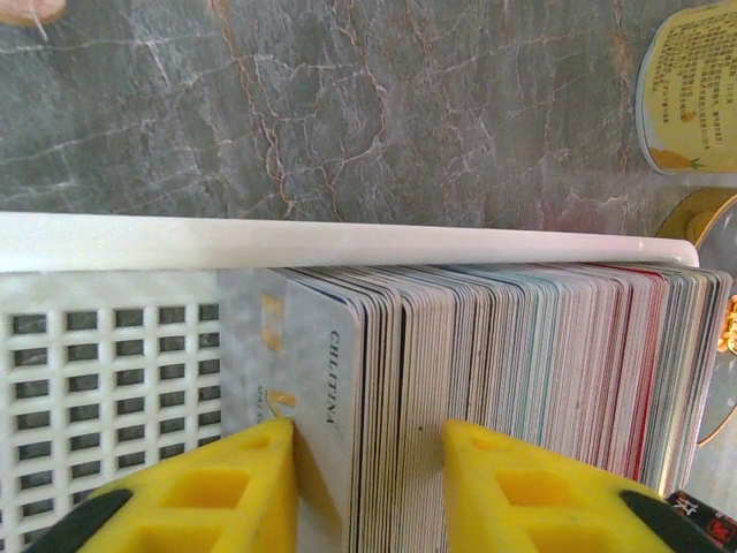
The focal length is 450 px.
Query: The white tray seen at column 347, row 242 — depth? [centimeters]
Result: Approximately 8.9 cm.
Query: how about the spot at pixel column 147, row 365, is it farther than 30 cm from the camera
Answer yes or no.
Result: no
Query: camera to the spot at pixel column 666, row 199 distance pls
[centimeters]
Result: 23.3 cm.
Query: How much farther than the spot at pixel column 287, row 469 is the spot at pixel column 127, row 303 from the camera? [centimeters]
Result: It's 2.5 cm farther away.
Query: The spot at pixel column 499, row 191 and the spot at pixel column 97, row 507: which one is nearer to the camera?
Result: That's the spot at pixel column 97, row 507.
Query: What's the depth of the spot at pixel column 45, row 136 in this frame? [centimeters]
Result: 9.3 cm or so.
